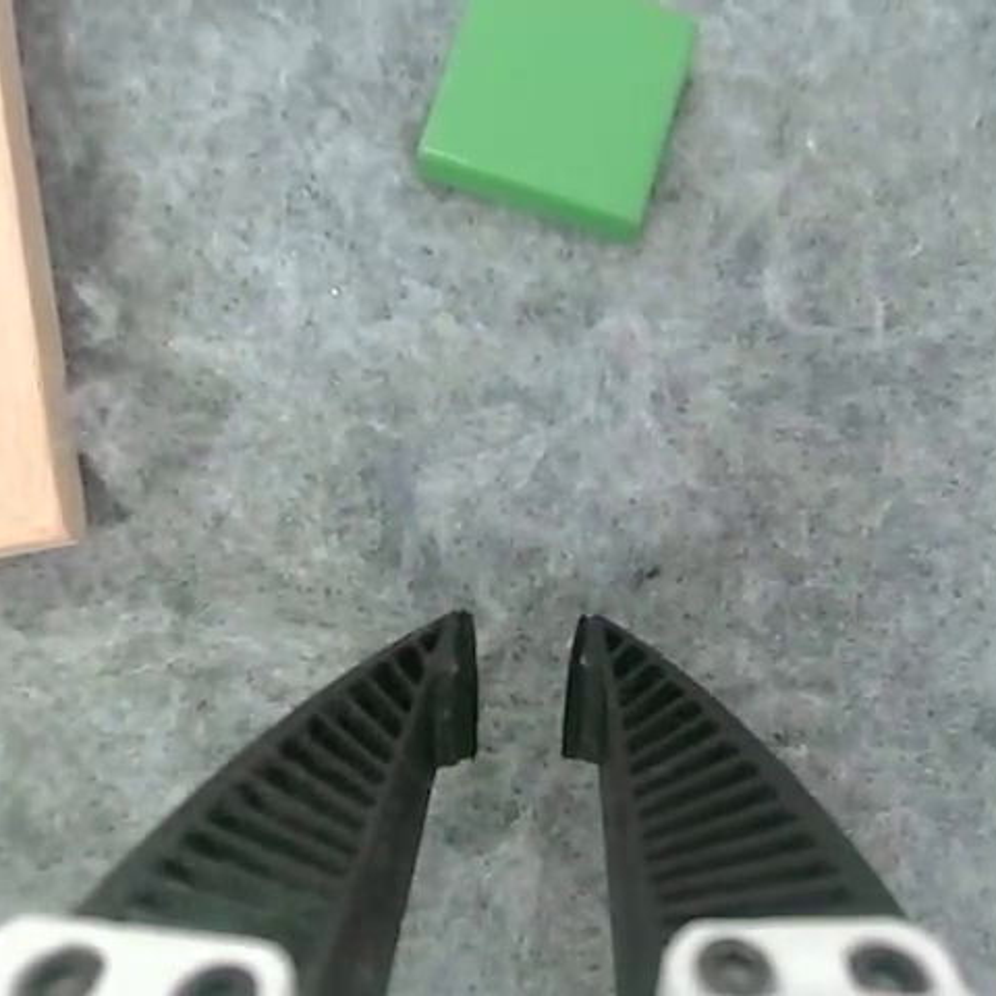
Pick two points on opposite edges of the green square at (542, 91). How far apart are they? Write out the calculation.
Actual span ≈ 3.5 cm
Endpoints: (446, 60), (667, 131)
Span in the image = √((667 − 446)² + (131 − 60)²) = 232 px
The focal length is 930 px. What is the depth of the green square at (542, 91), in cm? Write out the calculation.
Distance from the camera = focal length × actual span ÷ span in the image = 930 × 3.5 ÷ 232 = 14.0 cm
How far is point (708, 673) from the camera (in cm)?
15.0
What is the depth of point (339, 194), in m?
0.148
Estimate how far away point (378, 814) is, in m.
0.088
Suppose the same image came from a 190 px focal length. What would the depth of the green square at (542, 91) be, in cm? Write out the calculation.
Distance from the camera = focal length × actual span ÷ span in the image = 190 × 3.5 ÷ 232 = 2.9 cm
